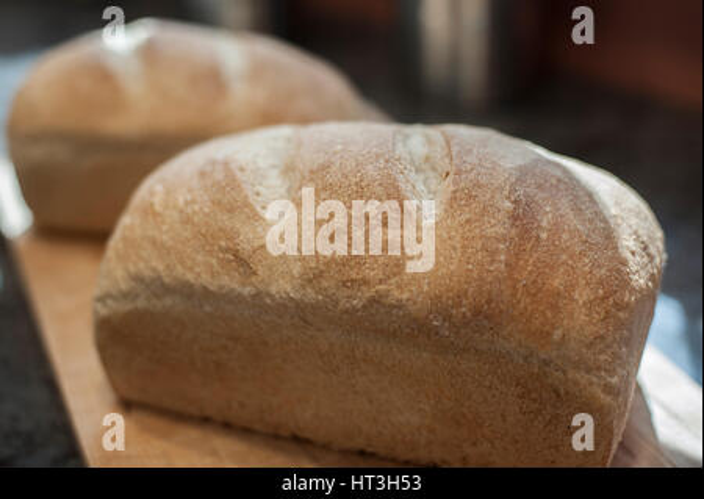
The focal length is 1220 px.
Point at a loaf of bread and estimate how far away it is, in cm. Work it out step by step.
Location: (380, 319)
Edge pixels: (99, 282), (648, 315)
Size in pixels = sqrt((648 - 99)**2 + (315 - 282)**2) = 550 px
Physical size ~ 20.1 cm
Depth = focal length * physical size / size in pixels = 1220 * 20.1 / 550 = 44.6 cm
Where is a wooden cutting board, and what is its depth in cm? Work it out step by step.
Location: (157, 429)
Edge pixels: (44, 344), (668, 462)
Size in pixels = sqrt((668 - 44)**2 + (462 - 344)**2) = 635 px
Physical size ~ 26.2 cm
Depth = focal length * physical size / size in pixels = 1220 * 26.2 / 635 = 50.3 cm
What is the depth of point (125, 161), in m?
0.606
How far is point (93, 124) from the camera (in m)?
0.600
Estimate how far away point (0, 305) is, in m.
0.586
